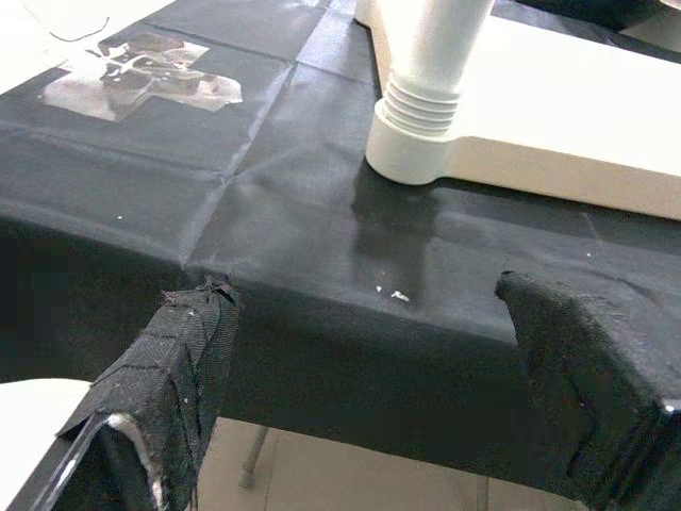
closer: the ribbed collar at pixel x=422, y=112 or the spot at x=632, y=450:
The spot at x=632, y=450.
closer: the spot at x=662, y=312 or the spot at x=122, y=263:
The spot at x=122, y=263.
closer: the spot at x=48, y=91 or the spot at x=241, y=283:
The spot at x=241, y=283.
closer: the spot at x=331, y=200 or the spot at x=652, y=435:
The spot at x=652, y=435.
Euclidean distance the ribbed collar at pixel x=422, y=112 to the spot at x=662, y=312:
17.0cm.
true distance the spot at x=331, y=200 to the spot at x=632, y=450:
20.5cm.
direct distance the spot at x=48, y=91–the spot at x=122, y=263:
14.4cm.
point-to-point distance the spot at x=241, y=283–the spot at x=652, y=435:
16.3cm.
